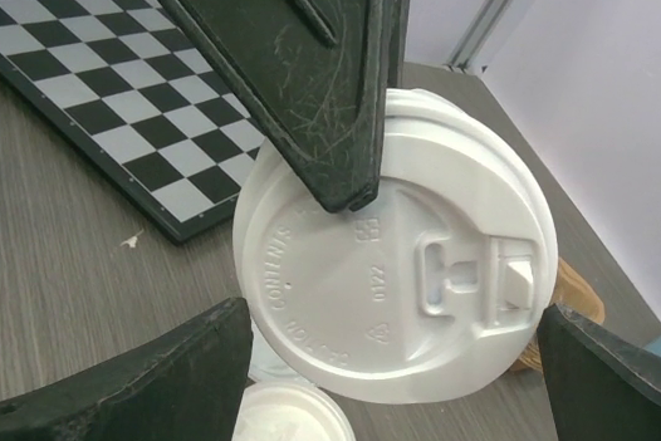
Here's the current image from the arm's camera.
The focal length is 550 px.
Prompt: Estimate the distance between the camera and the white sip lid at (397, 289). Answer in inches. No need to be exact. Digits only.
Response: 5

